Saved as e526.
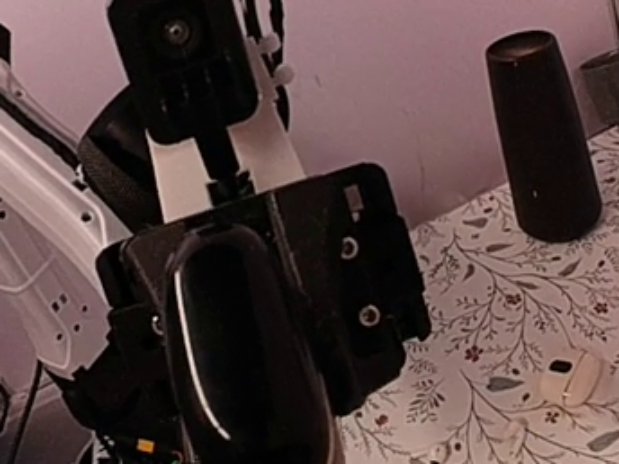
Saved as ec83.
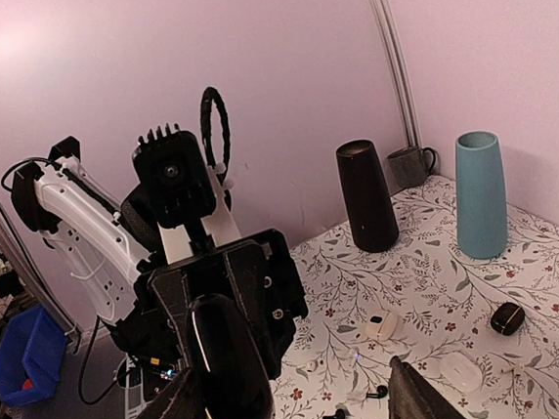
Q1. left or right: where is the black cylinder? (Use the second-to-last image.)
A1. right

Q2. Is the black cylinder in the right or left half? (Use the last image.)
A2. right

